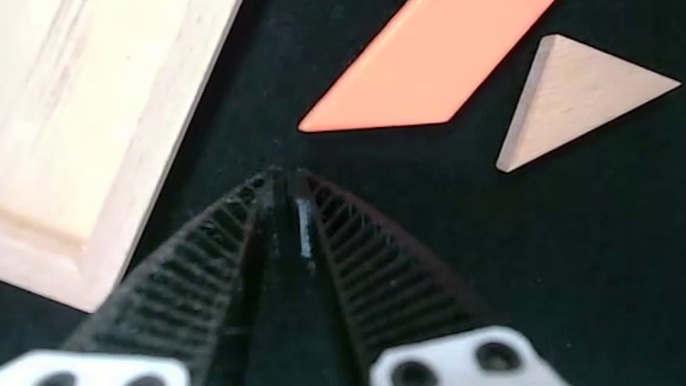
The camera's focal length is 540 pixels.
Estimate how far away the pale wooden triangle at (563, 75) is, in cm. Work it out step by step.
True span ≈ 2.6 cm
Endpoints: (544, 38), (591, 130)
Span in pixels = √((591 - 544)² + (130 - 38)²) = 103 px
Distance from the camera = focal length · true span / span in pixels = 540 · 2.6 / 103 = 13.6 cm
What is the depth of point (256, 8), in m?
0.132
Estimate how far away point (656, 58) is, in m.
0.143
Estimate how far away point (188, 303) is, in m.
0.092
